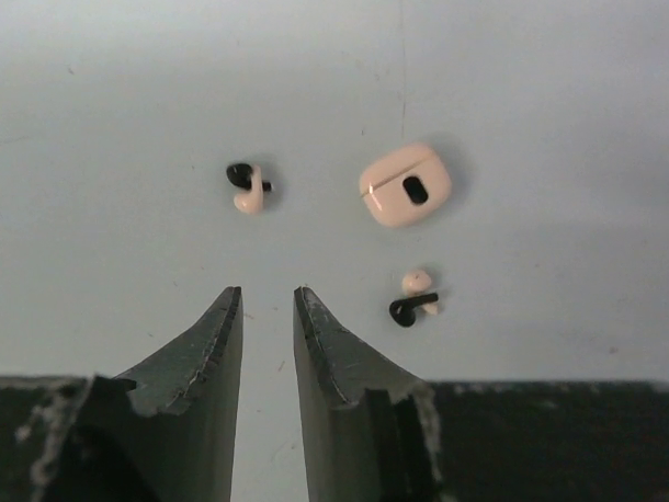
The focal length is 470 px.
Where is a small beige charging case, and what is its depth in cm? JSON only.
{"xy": [406, 185], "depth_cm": 28.6}
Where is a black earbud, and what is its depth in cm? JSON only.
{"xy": [403, 307], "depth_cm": 29.2}
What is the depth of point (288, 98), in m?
0.32
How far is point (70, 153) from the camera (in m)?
0.31
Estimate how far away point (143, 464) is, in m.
0.04
